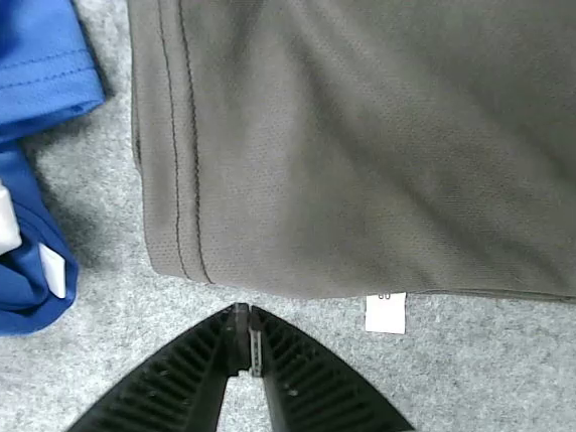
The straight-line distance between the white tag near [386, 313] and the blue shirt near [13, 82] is 0.155 m.
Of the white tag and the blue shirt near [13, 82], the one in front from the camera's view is the blue shirt.
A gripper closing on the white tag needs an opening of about 0.016 m.
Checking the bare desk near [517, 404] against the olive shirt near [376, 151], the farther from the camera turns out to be the bare desk.
